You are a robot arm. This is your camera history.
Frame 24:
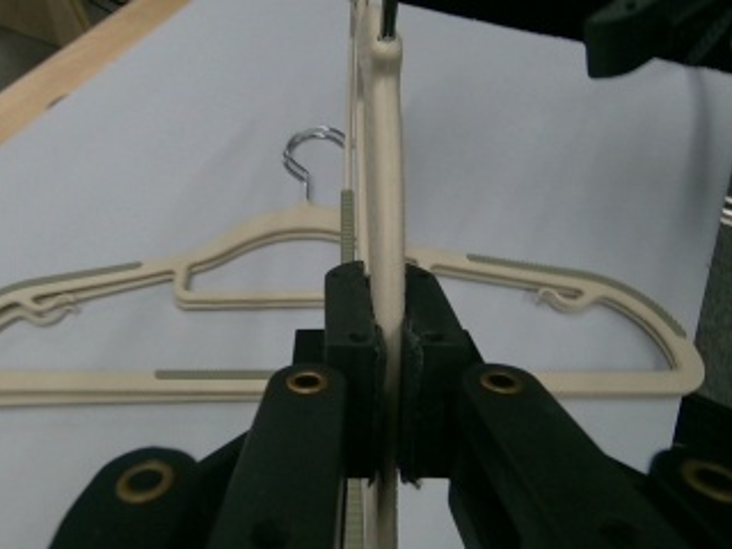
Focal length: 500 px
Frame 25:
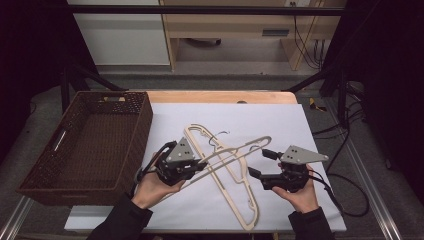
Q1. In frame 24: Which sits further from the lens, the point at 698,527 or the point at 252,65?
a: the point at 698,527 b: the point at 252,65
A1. b

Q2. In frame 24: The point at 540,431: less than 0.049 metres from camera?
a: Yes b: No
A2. b

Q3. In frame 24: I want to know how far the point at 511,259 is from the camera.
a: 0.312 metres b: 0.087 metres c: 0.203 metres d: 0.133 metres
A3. a

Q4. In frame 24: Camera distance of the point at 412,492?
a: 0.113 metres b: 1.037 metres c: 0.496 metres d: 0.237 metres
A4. d

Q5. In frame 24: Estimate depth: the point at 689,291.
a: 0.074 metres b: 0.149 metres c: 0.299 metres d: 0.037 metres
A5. c

